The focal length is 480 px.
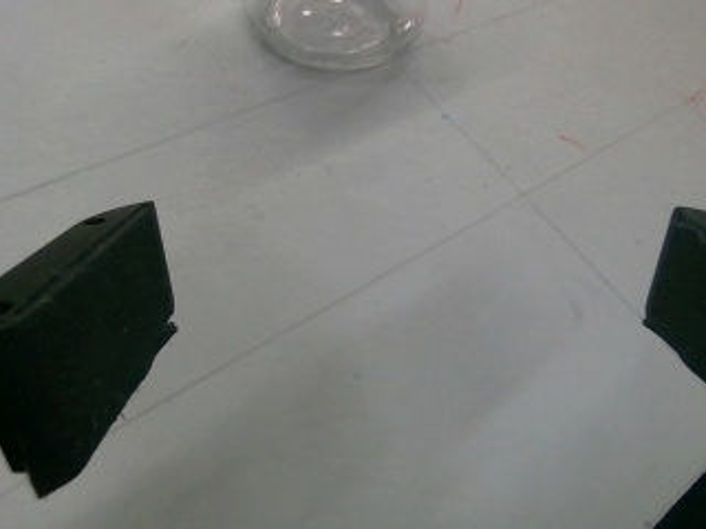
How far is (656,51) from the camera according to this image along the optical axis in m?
0.242

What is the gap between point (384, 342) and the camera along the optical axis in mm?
154

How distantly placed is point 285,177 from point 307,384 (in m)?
0.080

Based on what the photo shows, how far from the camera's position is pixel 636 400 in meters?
0.150

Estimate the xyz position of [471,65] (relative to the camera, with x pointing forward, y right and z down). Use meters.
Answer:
(0.225, 0.056, -0.095)

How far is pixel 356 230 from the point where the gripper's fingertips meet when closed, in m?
0.068

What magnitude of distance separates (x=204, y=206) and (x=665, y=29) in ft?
0.858

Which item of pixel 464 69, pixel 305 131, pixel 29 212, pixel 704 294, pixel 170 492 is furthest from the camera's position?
pixel 464 69

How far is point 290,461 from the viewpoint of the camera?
134 millimetres

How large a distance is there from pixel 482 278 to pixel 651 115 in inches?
5.18

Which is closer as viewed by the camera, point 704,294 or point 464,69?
point 704,294

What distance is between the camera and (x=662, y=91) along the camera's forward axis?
0.745 feet

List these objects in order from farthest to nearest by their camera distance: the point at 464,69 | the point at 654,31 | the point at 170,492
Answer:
the point at 654,31, the point at 464,69, the point at 170,492

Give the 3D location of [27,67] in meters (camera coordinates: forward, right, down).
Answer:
(0.202, -0.133, -0.081)

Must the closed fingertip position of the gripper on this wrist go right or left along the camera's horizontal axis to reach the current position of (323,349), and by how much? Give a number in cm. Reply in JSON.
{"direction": "left", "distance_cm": 2.0}

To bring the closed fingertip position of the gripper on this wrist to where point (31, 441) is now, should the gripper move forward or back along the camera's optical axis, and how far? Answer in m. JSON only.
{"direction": "back", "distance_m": 0.046}

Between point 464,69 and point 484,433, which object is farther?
point 464,69

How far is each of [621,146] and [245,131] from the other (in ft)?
0.534

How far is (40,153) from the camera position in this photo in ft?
0.594

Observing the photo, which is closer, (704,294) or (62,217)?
(704,294)

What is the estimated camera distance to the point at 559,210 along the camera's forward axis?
0.186m

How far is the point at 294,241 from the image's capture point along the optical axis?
0.170 meters

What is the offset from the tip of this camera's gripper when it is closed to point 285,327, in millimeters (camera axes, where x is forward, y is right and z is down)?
(46, -32, 25)

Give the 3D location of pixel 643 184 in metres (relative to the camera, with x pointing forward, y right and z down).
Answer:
(0.196, 0.124, -0.034)

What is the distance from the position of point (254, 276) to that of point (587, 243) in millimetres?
125

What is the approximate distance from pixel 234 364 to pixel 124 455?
1.44 inches

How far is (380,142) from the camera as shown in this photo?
19.7 centimetres
